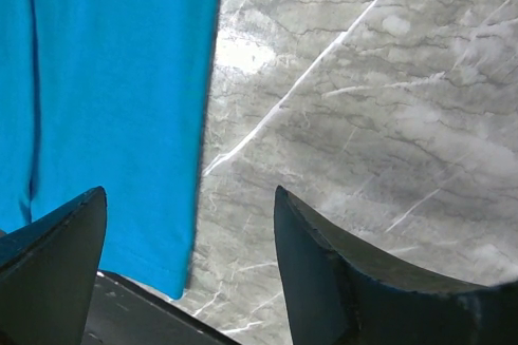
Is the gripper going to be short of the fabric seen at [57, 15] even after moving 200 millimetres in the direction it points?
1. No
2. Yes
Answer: 1
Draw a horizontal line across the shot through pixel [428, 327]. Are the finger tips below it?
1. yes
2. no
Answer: 2
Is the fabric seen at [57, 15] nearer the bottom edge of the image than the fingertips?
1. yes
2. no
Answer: 2
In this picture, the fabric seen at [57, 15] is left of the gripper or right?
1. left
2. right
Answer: 1
